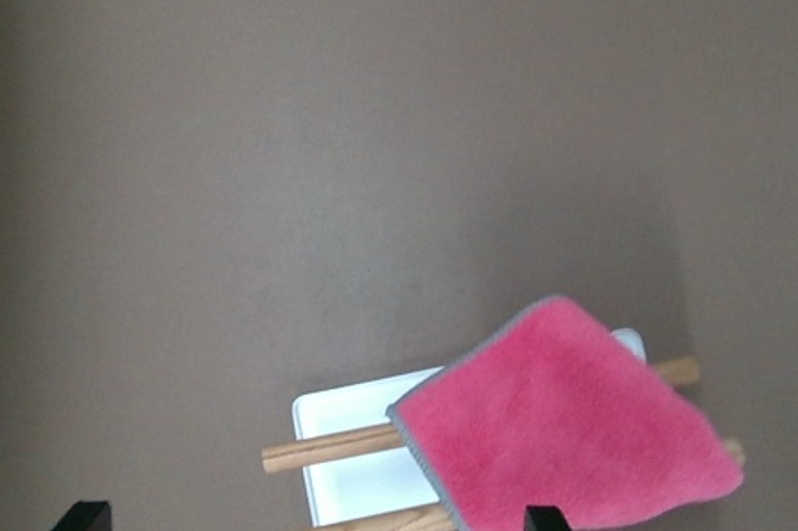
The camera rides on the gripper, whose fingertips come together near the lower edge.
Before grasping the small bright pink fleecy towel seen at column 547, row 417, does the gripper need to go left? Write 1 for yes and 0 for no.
0
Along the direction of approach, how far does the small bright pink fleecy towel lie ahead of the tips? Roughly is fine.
18 cm.
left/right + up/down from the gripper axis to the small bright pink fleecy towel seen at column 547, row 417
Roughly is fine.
10 cm to the right; 4 cm down.
